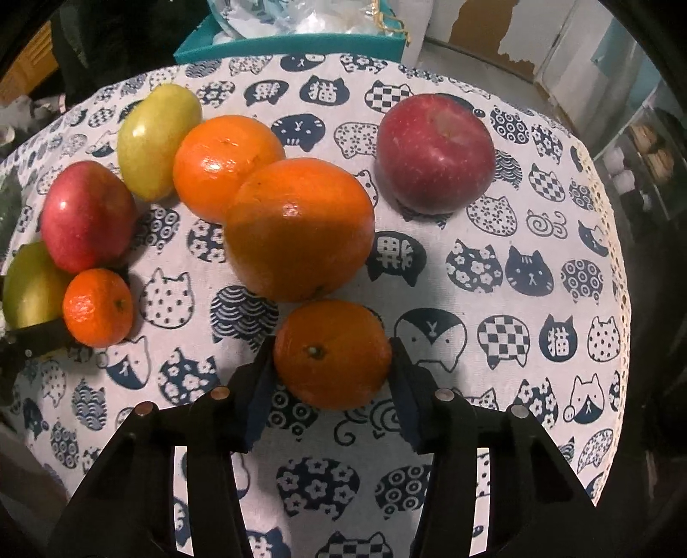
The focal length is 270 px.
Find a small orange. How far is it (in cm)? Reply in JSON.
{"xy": [332, 349], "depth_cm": 8.4}
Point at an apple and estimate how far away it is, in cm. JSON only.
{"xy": [435, 150], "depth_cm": 10.6}
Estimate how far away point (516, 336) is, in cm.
13.0
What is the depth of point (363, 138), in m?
0.17
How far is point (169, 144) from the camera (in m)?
0.12
